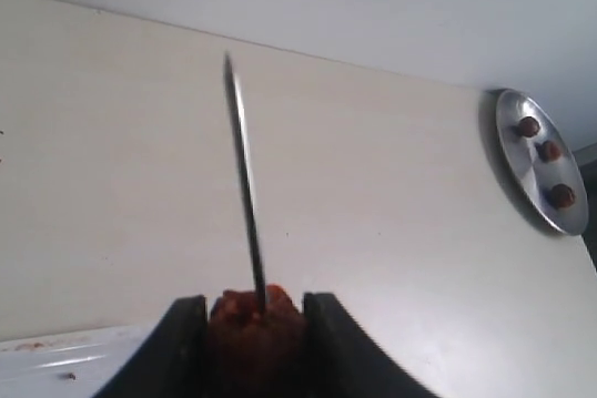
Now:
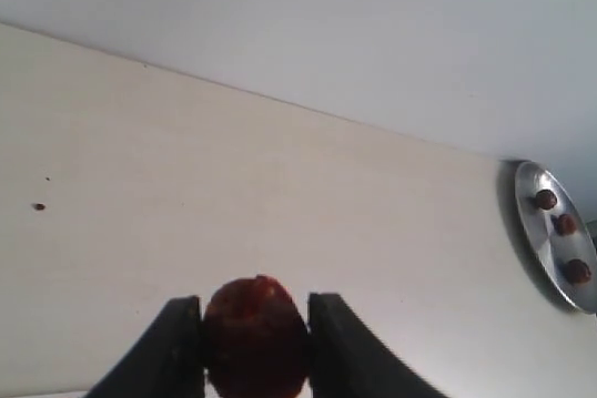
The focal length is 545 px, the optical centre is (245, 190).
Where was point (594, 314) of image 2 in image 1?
[579, 235]
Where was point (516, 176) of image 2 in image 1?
[497, 106]
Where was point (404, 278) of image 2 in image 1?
[382, 212]
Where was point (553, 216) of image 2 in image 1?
[536, 143]
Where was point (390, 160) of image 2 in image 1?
[364, 96]
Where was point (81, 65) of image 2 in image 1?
[29, 14]
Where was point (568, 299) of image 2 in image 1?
[553, 224]
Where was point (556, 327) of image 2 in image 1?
[540, 252]
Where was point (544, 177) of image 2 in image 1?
[526, 105]
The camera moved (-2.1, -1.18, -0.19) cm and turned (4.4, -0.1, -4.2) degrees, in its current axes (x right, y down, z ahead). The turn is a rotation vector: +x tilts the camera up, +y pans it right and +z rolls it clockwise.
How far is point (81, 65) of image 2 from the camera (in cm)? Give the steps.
Same point in image 1: (29, 14)
Lens distortion: small
Without the rotation = (29, 14) rotated by (-4.4, 0.1, 4.2) degrees = (47, 44)
Disparity in x = 47 - 81 = -34 px
Pixels from centre = 47 - 245 = -198 px
Depth = (focal length * move right - pixels from centre * move ahead) / disparity = (545 * (-2.1) - (-198) * (-0.19)) / (-34) = (-1144.5 - 37.62) / (-34) = -1182.12 / (-34) = 34.8 cm
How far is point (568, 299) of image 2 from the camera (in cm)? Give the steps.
Same point in image 1: (553, 224)
Lens distortion: small
Without the rotation = (553, 224) rotated by (-4.4, 0.1, 4.2) degrees = (552, 289)
Disparity in x = 552 - 568 = -16 px
Pixels from centre = 552 - 245 = 307 px
Depth = (focal length * move right - pixels from centre * move ahead) / disparity = (545 * (-2.1) - 307 * (-0.19)) / (-16) = (-1144.5 - (-58.33)) / (-16) = -1086.17 / (-16) = 67.9 cm
